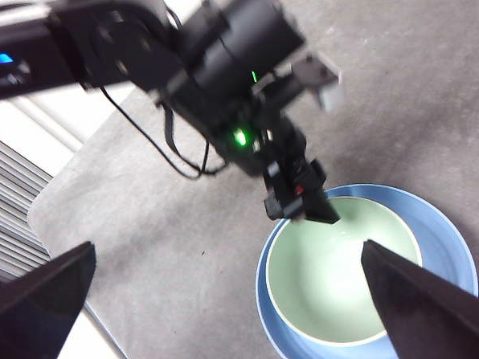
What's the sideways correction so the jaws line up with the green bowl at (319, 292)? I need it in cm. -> Approximately 9.2 centimetres to the right.
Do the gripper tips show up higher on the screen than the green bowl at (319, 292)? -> Yes.
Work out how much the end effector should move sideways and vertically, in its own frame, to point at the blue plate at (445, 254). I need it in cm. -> Go 19.6 centimetres to the right and 12.2 centimetres down.
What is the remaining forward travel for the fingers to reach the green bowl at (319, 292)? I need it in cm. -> The green bowl at (319, 292): 19.2 centimetres.
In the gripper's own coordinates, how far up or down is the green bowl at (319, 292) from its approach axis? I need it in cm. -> It's 18.2 centimetres down in the gripper's frame.
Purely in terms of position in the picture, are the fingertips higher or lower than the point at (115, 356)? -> The fingertips are higher in the picture.
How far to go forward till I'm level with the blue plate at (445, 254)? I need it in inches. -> Close to 6.8 inches.
